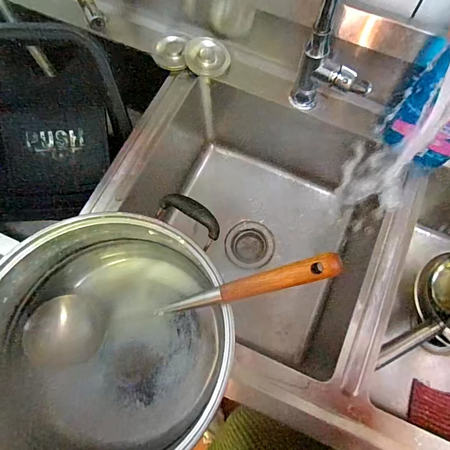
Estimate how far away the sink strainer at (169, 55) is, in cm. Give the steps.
Edges: (169, 35), (169, 72)
Actual span ≈ 6.9 cm
Apparent span = 72 - 35 = 37 px
Focal length ≈ 340 px
Distance from the camera = focal length × actual span / apparent span = 340 × 6.9 / 37 = 63.4 cm
